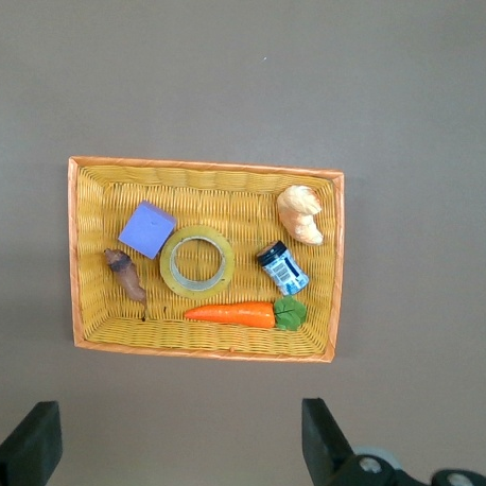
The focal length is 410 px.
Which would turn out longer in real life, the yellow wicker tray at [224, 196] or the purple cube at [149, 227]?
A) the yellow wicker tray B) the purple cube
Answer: A
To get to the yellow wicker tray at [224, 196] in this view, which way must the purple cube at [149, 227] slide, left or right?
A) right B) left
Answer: A
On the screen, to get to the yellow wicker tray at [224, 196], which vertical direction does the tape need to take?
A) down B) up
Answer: B
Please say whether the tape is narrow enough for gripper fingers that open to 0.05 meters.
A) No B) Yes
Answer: A
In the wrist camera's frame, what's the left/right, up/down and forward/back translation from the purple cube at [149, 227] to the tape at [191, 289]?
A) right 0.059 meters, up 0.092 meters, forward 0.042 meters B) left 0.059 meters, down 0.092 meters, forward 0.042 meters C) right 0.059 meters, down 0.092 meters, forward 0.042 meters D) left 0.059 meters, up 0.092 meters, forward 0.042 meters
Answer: C
